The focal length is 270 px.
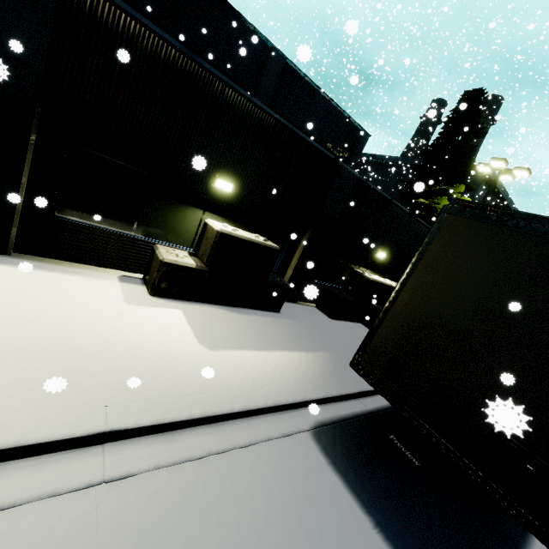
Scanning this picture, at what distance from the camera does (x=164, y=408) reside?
351cm

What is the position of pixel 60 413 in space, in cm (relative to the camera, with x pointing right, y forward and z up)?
(-229, 293, -148)

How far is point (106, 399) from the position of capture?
132 inches

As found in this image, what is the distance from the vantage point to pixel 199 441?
140 inches

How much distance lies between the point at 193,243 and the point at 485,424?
6.88 m

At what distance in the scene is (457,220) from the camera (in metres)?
3.68

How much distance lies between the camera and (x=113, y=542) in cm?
239

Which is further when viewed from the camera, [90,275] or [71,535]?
[90,275]

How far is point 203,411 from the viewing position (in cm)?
376

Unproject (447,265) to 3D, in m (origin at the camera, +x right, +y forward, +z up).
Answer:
(2.29, 3.63, 0.12)

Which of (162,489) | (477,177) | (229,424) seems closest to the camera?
(162,489)

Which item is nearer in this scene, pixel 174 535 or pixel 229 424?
pixel 174 535

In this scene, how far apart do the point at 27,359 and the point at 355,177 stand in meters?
9.30

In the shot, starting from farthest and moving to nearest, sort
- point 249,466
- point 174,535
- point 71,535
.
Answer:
point 249,466 → point 174,535 → point 71,535

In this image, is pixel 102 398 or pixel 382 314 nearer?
pixel 102 398

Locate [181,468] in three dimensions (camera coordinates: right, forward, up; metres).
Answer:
(-1.09, 3.22, -2.28)

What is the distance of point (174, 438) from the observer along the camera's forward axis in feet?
11.3

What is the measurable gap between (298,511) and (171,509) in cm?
152

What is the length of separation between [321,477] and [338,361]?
3.41 metres

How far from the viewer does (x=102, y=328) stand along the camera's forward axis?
4.52 metres

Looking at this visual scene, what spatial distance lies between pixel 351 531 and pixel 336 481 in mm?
604

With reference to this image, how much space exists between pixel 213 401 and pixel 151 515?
144 cm

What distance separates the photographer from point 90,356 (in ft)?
12.6
